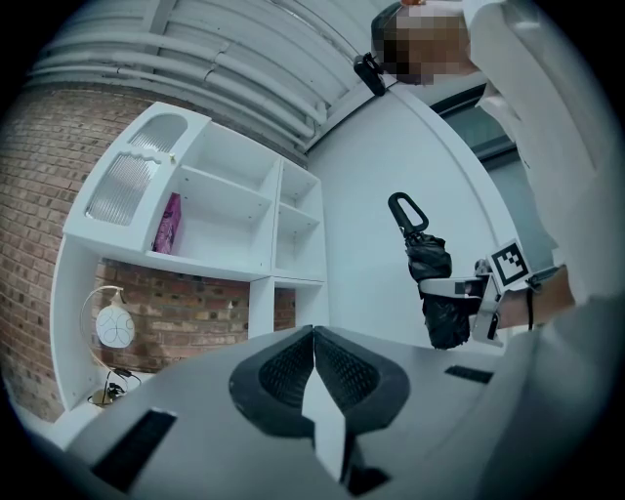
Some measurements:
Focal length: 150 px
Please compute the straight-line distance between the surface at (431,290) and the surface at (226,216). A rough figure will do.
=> 0.85 metres.
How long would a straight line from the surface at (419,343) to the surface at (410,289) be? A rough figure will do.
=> 0.24 metres.
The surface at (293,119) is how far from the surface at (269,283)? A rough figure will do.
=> 1.33 metres.
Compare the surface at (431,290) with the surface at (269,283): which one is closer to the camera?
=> The surface at (431,290).
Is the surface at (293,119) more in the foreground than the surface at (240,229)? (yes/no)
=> No.
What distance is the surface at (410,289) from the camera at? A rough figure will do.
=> 0.58 metres.
